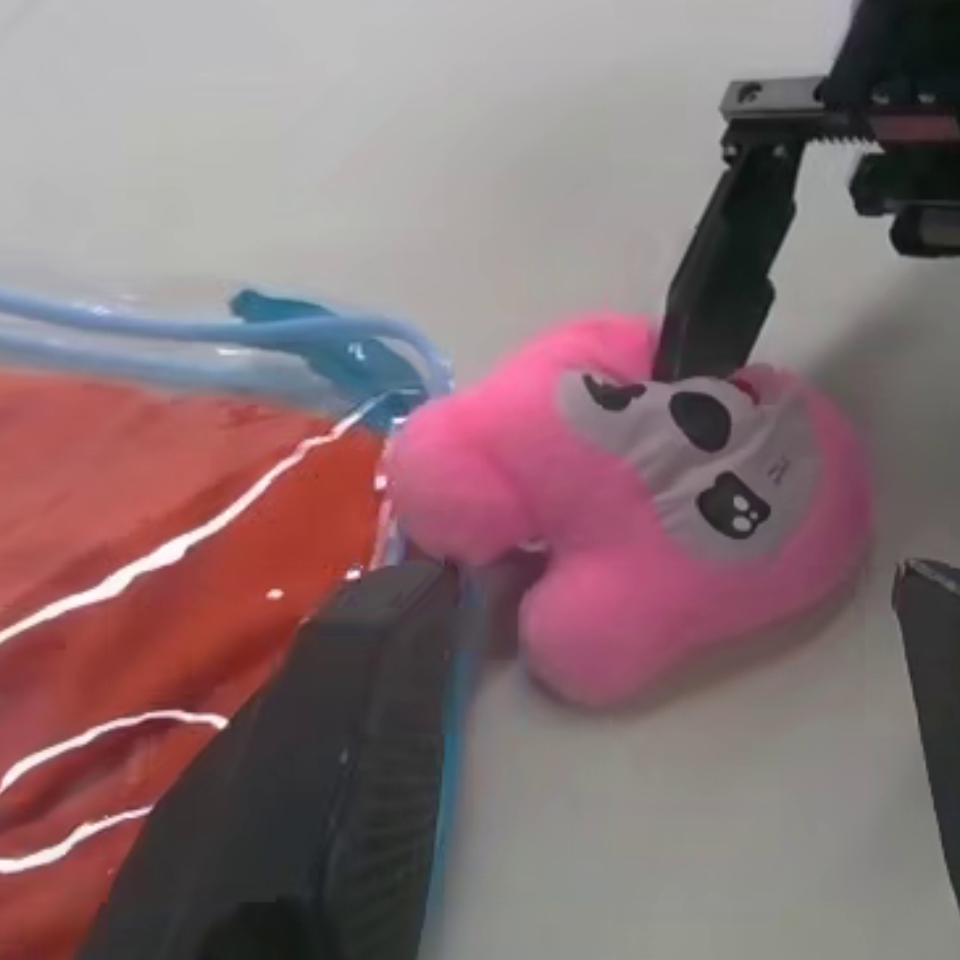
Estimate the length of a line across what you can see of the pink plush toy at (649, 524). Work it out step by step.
Real size ≈ 8.1 cm
Endpoints: (553, 331), (709, 644)
Size in the image = √((709 − 553)² + (644 − 331)²) = 350 px
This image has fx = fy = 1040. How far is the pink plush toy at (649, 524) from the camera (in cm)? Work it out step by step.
Depth = focal length × real size / size in the image = 1040 × 8.1 / 350 = 24.1 cm
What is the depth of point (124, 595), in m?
0.22
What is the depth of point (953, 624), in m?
0.09
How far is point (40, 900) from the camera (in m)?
0.19
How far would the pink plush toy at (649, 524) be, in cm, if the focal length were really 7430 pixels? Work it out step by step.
Depth = focal length × real size / size in the image = 7430 × 8.1 / 350 = 172.0 cm
